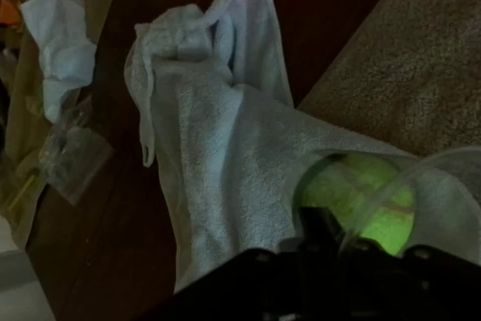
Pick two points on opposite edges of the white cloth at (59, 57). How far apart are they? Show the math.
Real size ≈ 9.1 cm
Endpoints: (39, 62), (96, 49)
Apparent size = √((96 - 39)² + (62 - 49)²) = 58 px
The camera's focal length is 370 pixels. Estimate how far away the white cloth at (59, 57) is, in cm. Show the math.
Distance from the camera = focal length · real size / apparent size = 370 · 9.1 / 58 = 58.1 cm
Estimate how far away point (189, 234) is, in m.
0.44
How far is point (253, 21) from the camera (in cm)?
36.0
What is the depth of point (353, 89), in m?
0.30
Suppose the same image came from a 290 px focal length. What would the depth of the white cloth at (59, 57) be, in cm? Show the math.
Distance from the camera = focal length · real size / apparent size = 290 · 9.1 / 58 = 45.5 cm
